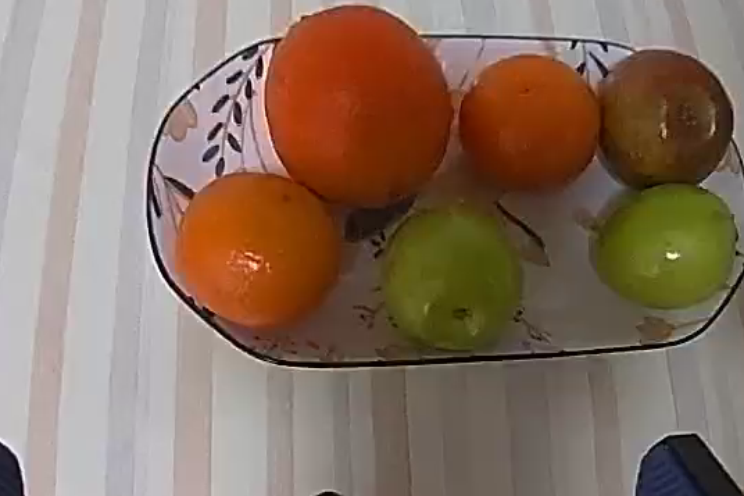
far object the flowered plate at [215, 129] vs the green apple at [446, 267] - the flowered plate
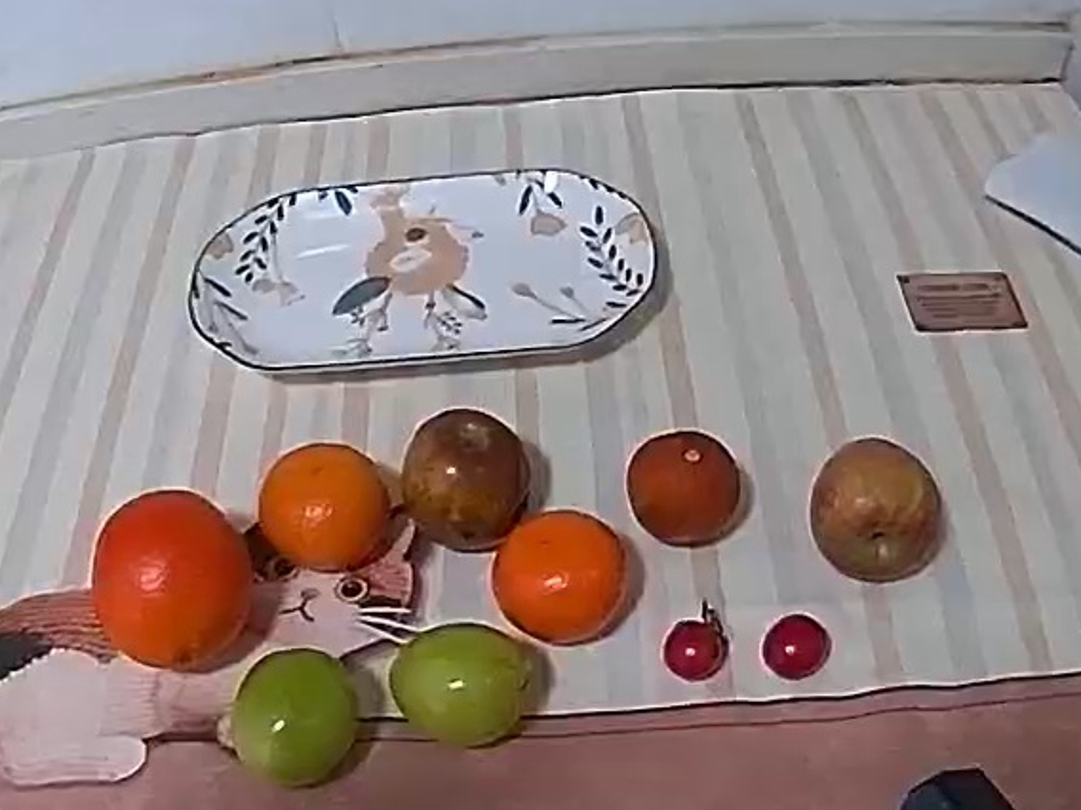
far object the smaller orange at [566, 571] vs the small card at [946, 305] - the small card
